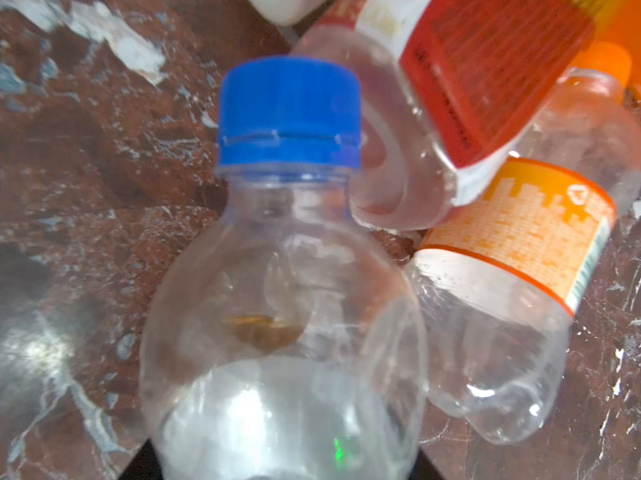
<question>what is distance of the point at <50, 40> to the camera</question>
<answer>Roughly 90 mm from the viewpoint.</answer>
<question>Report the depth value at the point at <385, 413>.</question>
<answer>It's 64 mm away.</answer>
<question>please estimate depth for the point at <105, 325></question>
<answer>That's 103 mm.</answer>
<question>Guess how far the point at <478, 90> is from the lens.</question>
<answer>About 82 mm from the camera.</answer>
